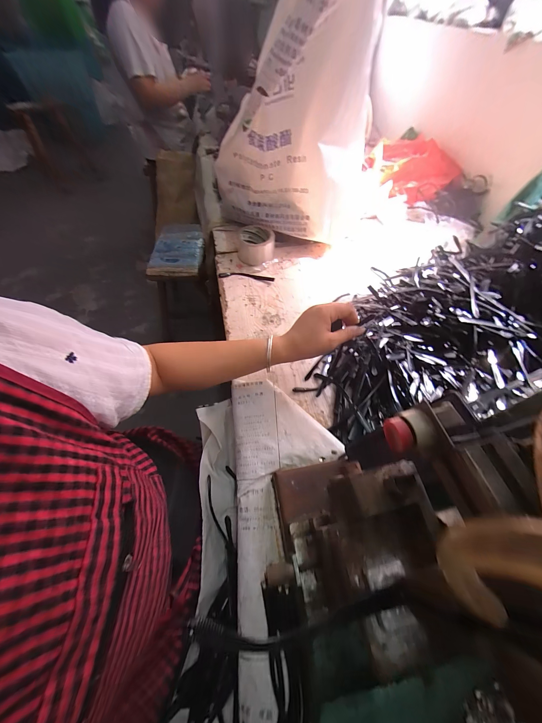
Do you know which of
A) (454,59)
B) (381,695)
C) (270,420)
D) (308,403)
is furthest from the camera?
(454,59)

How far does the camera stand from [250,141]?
636 millimetres

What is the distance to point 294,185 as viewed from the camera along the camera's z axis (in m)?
0.689

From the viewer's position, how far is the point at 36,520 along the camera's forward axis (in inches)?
6.87

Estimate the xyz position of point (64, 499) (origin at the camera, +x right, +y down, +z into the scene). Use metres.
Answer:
(-0.159, 0.106, 0.192)

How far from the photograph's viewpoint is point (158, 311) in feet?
6.200

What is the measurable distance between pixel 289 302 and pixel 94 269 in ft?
7.399

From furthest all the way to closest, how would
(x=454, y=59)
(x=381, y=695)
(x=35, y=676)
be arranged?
(x=454, y=59) > (x=381, y=695) > (x=35, y=676)

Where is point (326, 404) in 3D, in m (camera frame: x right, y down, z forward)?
(0.107, 0.083, 0.481)

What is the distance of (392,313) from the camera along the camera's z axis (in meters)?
0.521

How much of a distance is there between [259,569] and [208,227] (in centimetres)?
92.1

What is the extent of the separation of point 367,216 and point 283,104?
0.447 metres

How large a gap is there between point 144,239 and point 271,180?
76.35 inches

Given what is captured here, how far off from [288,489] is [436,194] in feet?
3.588

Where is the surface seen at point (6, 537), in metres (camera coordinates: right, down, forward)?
(-0.169, 0.113, 0.160)

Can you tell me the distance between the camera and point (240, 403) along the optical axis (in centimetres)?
46.5

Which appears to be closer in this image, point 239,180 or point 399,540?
point 399,540

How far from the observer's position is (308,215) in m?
0.708

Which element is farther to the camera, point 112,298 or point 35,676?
point 112,298

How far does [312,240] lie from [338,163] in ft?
0.647

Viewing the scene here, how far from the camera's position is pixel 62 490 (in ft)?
0.633

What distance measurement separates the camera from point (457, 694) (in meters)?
0.242

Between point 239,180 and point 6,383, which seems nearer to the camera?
point 6,383
